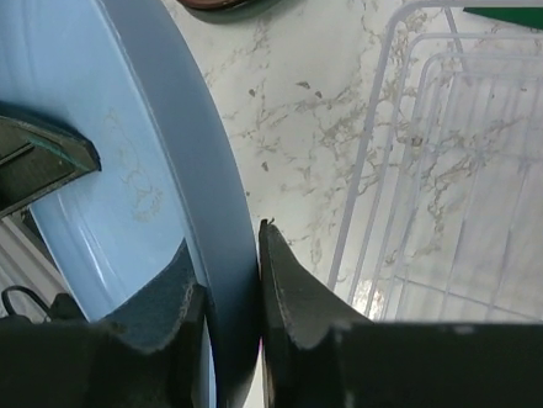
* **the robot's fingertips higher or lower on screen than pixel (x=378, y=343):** higher
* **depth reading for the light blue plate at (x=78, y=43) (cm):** 17.7
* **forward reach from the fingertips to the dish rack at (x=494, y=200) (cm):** 14.1
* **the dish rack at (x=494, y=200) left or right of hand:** right
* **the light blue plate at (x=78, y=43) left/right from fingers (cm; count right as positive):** -5.9
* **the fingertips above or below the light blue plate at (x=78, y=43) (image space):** below
